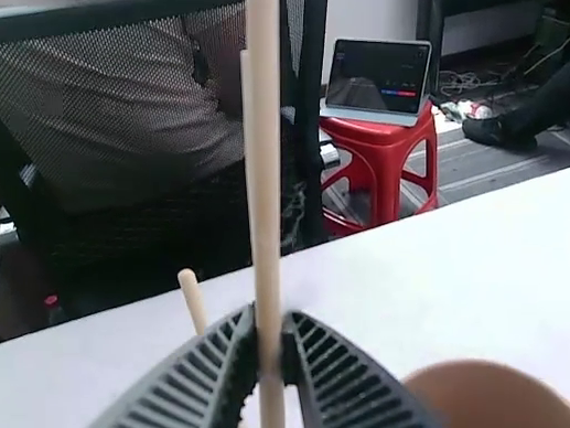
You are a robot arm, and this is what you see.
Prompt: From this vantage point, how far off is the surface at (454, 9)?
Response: 2.185m

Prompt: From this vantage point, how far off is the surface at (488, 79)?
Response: 2.358m

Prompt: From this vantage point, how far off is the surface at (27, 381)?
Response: 0.408m

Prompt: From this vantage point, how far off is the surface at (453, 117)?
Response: 2.141m

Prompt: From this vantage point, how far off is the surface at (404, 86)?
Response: 1.323m

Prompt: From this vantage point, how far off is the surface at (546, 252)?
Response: 0.458m

